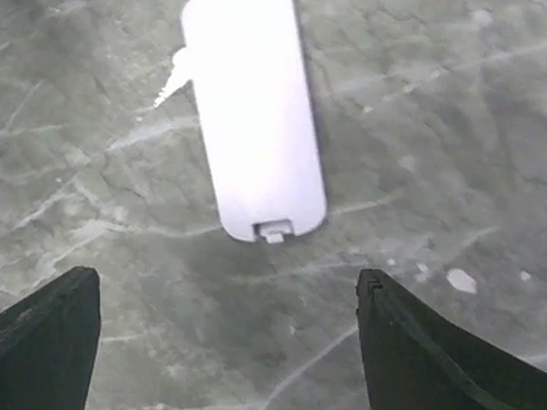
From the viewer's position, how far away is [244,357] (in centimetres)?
18.7

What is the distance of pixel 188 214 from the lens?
0.575 ft

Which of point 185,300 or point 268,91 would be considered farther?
point 185,300

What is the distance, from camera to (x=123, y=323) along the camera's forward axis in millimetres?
189

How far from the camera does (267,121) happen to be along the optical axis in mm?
164

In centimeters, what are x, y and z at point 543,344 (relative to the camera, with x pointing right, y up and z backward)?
(7.0, -3.6, -17.4)

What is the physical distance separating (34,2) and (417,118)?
10.0cm

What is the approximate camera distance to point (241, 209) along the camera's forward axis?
17.0cm

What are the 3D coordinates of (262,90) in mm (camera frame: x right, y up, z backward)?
(-3, 28, -162)

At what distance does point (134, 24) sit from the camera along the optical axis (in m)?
0.161

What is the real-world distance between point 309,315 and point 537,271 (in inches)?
2.33

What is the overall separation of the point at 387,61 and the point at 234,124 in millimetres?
40

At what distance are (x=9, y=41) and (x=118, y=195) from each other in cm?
4.9

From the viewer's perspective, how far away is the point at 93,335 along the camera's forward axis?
14.1 centimetres

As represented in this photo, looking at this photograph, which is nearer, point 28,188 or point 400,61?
point 400,61

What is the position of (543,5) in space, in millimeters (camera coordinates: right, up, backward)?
(60, 45, -148)

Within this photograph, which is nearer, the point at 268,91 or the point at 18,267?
the point at 268,91

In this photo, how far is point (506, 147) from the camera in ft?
0.521

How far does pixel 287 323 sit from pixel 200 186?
0.146 ft

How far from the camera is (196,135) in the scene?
16.8cm

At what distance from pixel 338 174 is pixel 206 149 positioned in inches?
1.35
